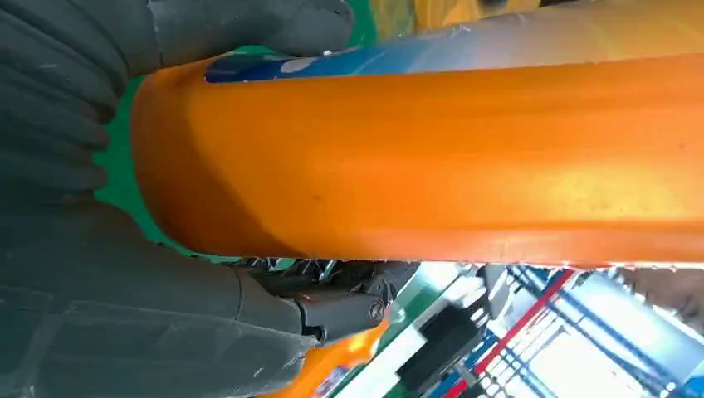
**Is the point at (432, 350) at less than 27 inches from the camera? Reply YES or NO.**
NO

